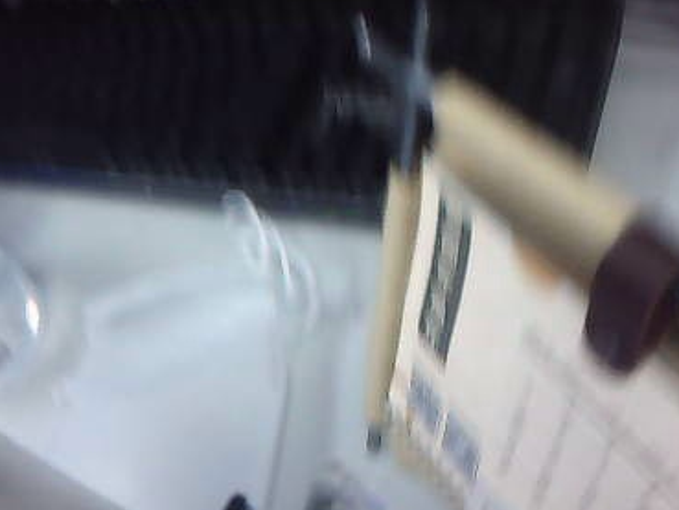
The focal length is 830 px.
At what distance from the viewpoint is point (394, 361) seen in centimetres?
30.5

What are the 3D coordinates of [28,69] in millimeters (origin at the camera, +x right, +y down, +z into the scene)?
(-191, -114, 511)

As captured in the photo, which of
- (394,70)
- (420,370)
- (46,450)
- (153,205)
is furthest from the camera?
(153,205)

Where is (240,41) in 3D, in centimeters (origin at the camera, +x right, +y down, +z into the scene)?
(-5.5, -11.7, 45.3)

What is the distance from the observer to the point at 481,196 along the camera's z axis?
236mm

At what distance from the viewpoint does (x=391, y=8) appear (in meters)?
0.429

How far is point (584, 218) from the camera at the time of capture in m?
0.194

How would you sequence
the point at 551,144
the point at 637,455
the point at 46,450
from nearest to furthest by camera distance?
the point at 637,455 < the point at 551,144 < the point at 46,450

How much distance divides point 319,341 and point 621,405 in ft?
0.619

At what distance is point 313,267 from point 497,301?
17.5cm

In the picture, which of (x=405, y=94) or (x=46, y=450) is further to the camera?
(x=46, y=450)

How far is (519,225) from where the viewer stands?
0.224 m

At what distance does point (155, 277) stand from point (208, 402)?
83 millimetres

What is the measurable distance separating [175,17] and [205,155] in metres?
0.120

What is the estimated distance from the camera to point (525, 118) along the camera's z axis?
1.194 ft

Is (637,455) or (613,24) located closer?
(637,455)

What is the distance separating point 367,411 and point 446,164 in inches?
4.89

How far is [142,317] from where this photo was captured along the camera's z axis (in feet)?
1.372

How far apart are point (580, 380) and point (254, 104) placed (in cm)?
25.5

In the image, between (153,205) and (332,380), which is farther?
(153,205)

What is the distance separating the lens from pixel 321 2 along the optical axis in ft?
1.480

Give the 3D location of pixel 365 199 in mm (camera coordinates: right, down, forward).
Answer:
(12, -25, 382)

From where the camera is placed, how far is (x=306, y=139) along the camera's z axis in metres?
0.406
